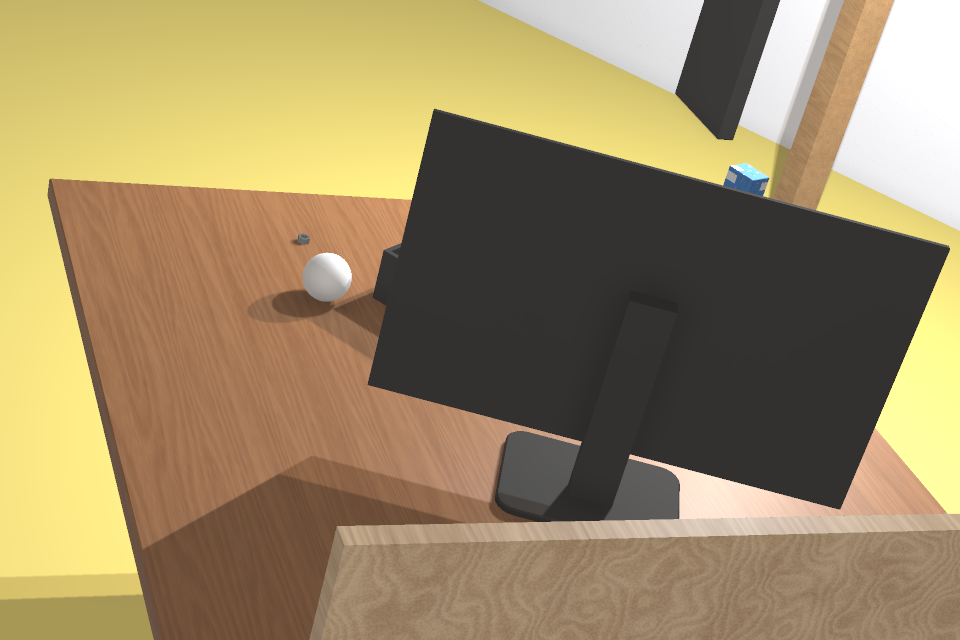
What's the camera depth reading for the monitor @ (643, 324)? Answer: Approximately 1.88 m.
Pixel (639, 149) is it farther from camera than the ball @ (327, 277)? Answer: Yes.
Need to know if pixel (561, 10) is further from the camera than pixel (477, 591). Answer: Yes.
